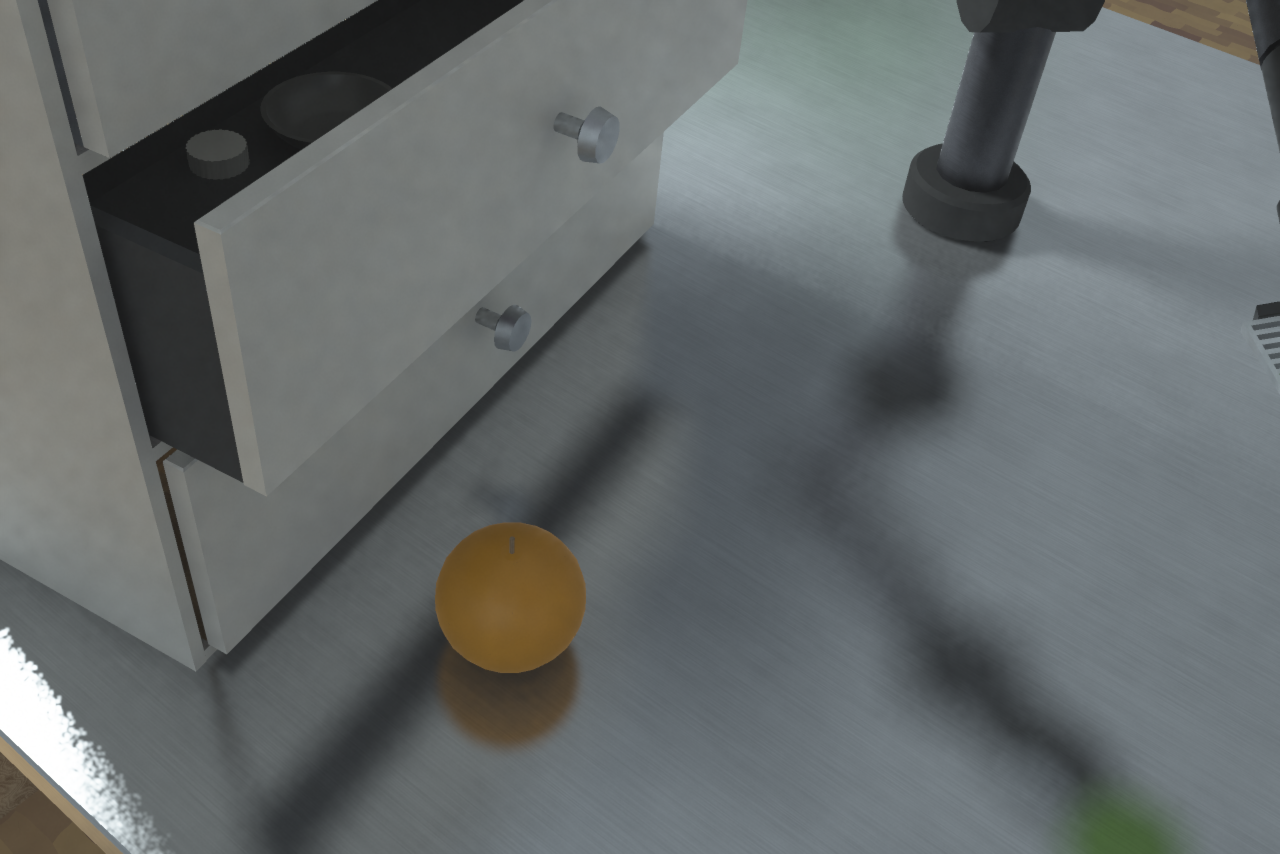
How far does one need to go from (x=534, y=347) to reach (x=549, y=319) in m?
0.02

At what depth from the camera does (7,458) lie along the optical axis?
24.05 inches

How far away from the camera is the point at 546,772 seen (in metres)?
0.63

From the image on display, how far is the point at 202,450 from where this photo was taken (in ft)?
1.78

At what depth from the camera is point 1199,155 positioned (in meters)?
1.11

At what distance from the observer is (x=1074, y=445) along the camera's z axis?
828 millimetres

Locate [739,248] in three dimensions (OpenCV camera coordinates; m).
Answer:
(0.074, -0.132, 0.953)

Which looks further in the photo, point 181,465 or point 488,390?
point 488,390

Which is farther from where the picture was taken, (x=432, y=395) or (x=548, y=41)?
(x=432, y=395)

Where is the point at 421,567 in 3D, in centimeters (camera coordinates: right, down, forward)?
(-12.1, 7.8, 71.2)

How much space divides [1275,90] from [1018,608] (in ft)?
0.98

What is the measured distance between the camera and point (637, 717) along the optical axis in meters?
0.65

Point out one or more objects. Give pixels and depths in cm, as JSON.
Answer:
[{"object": "bowl", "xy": [317, 104], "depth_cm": 74.2}]

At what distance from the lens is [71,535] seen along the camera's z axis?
62.7 cm

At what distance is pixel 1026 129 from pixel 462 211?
0.69m

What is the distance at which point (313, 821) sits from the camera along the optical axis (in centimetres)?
59.9

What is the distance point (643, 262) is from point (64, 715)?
0.49 metres

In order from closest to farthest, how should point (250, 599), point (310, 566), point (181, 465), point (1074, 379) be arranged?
point (181, 465) → point (250, 599) → point (310, 566) → point (1074, 379)
